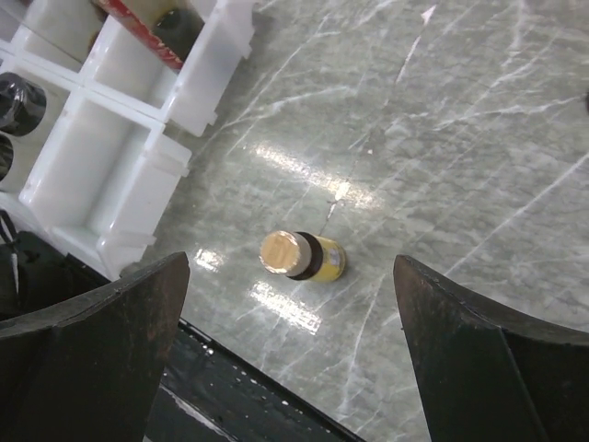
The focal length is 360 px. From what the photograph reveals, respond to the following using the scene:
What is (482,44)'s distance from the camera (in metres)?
0.36

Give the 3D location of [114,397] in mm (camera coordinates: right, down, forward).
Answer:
(-49, 46, 93)

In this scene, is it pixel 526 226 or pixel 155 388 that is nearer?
pixel 155 388

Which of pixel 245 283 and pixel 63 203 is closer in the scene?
pixel 245 283

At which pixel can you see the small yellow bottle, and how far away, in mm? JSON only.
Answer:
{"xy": [324, 259], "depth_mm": 277}

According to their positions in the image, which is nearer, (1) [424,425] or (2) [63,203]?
(1) [424,425]

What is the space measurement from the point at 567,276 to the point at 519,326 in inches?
12.08

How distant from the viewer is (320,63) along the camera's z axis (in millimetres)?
407

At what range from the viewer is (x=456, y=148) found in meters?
0.35

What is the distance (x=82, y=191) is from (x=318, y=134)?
0.958ft

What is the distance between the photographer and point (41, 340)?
68mm

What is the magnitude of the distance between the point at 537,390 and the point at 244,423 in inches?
14.62

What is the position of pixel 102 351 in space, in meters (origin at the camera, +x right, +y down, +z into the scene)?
(-0.049, 0.032, 0.088)

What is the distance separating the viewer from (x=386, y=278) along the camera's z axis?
13.95 inches

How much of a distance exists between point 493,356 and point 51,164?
1.475 feet

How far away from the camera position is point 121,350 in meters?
0.10

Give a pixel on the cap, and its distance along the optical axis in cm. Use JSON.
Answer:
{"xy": [282, 251], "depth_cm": 22.7}

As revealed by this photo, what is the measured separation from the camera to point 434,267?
34.4 cm

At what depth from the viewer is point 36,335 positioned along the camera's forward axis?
0.07 meters
